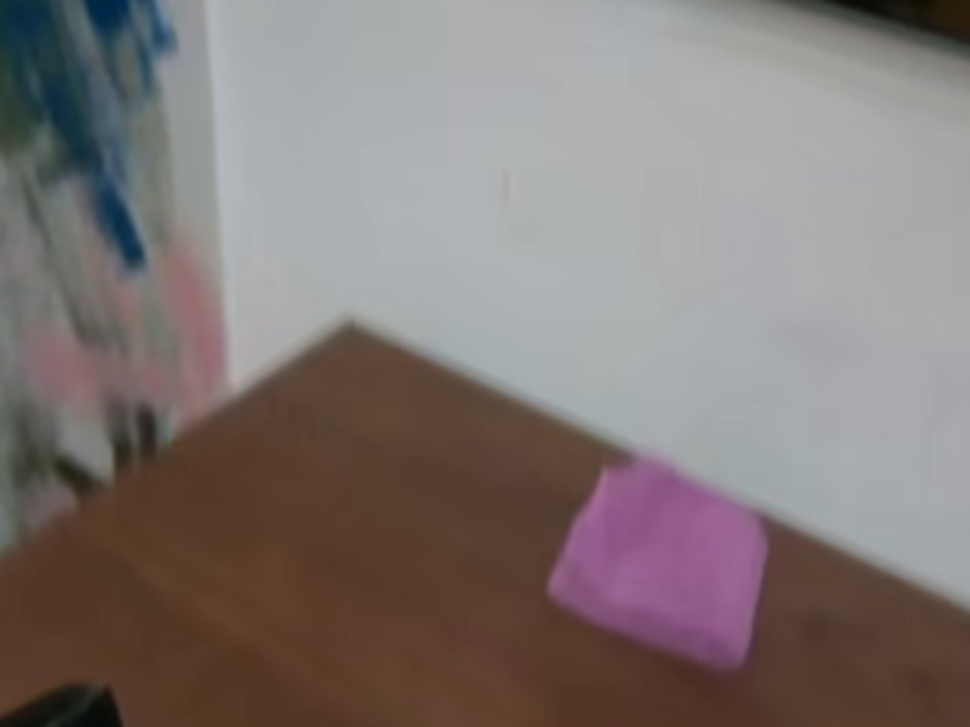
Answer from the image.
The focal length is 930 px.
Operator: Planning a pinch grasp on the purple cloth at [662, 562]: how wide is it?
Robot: roughly 0.148 m
